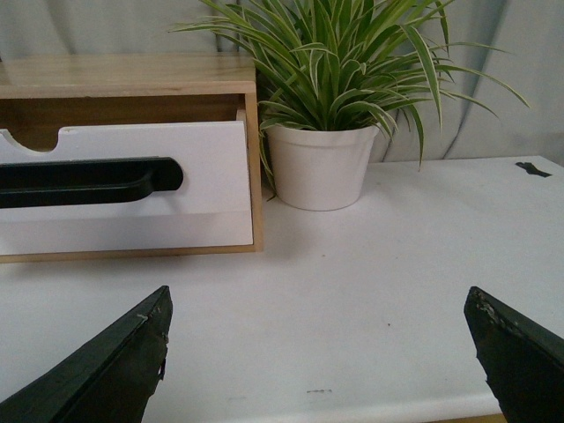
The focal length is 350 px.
the surface at (434, 182) distance from lens	25 inches
estimated depth of the surface at (341, 122)	19 inches
range to the surface at (164, 329)	4 inches
